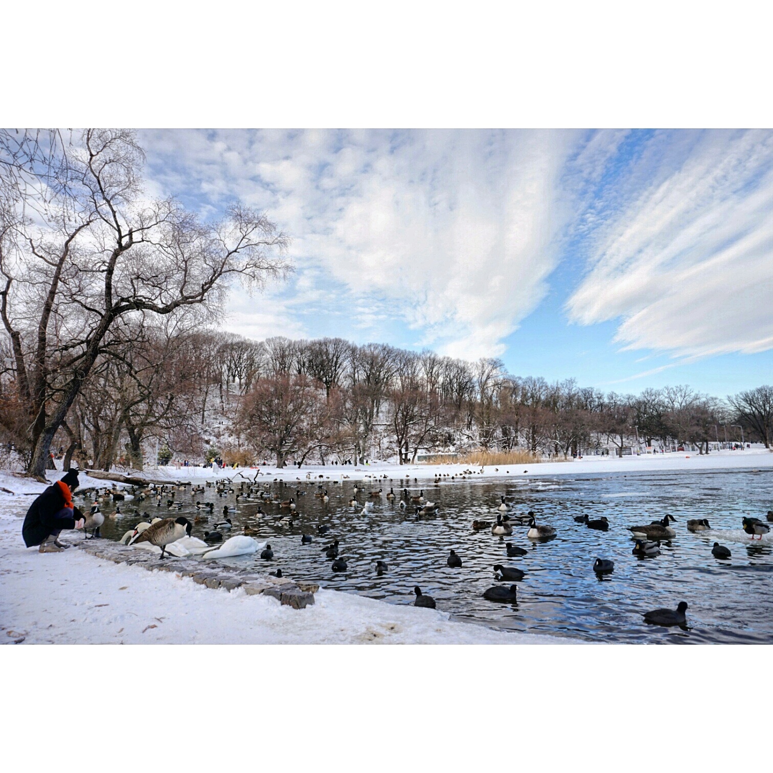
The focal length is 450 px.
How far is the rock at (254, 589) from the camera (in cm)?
473.4
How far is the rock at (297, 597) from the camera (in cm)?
446.1
